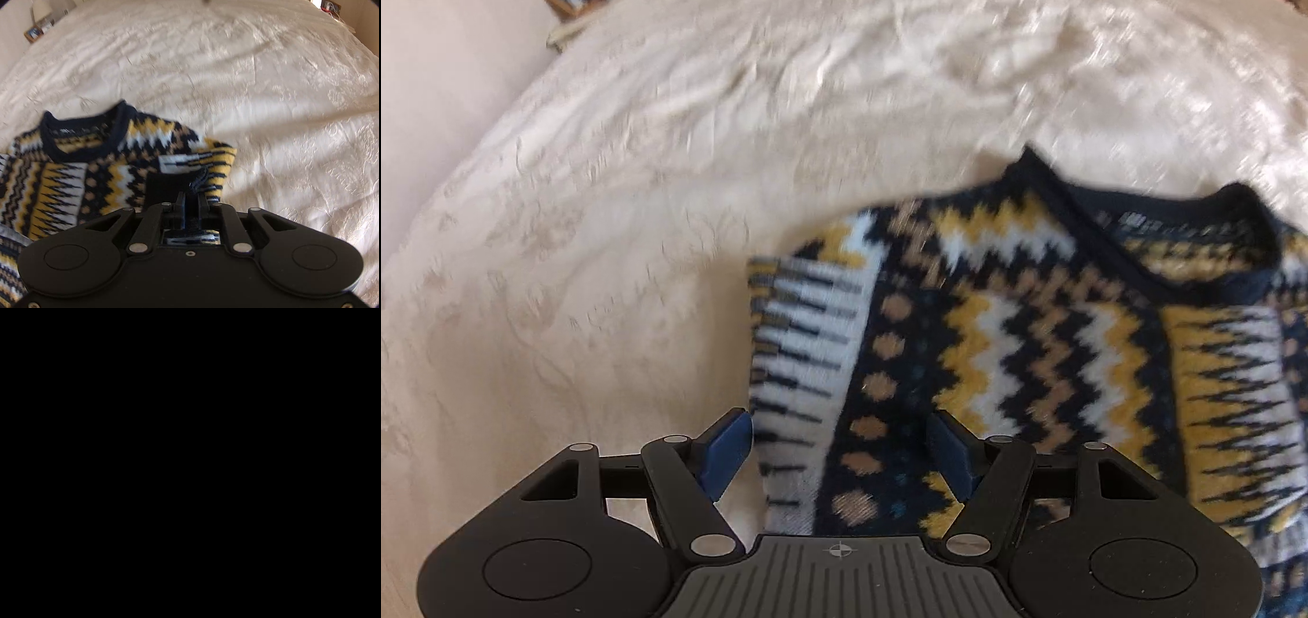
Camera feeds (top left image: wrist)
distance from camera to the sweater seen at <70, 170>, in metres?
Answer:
0.18 m.
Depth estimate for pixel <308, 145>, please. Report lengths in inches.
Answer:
7 in.
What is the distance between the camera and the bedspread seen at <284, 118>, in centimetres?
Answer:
19 cm.
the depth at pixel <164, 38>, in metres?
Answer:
0.31 m.
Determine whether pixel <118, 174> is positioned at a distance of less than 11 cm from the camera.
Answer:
No.
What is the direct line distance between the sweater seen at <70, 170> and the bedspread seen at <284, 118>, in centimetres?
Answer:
27 cm.
